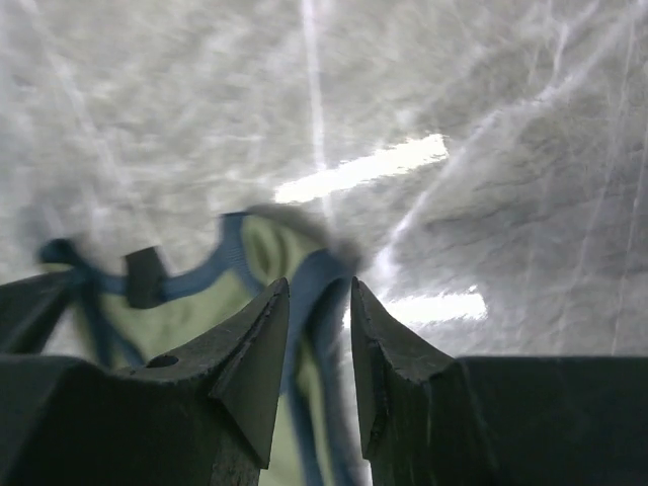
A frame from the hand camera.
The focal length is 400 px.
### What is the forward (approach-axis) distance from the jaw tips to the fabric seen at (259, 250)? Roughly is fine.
5 cm

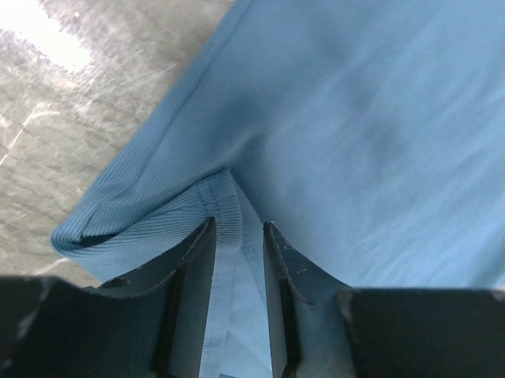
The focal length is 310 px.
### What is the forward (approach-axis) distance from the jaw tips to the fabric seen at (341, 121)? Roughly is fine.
5 cm

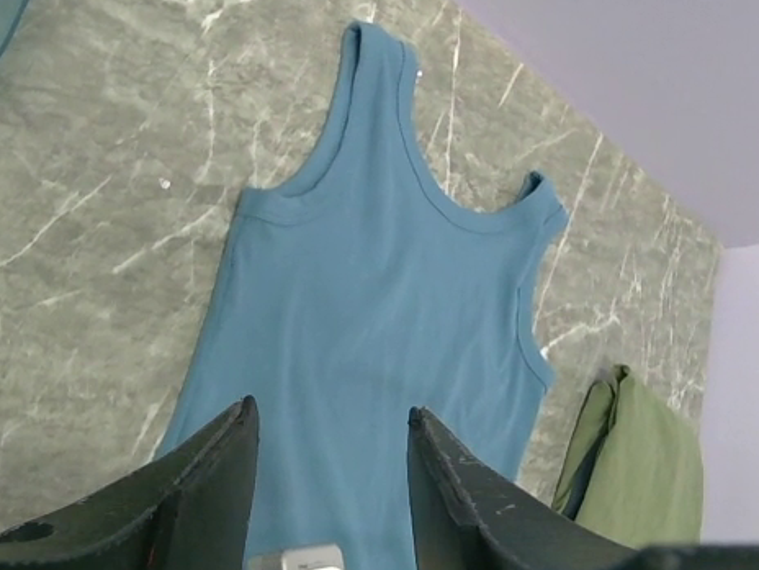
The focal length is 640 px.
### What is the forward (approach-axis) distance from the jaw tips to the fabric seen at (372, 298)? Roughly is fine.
27 cm

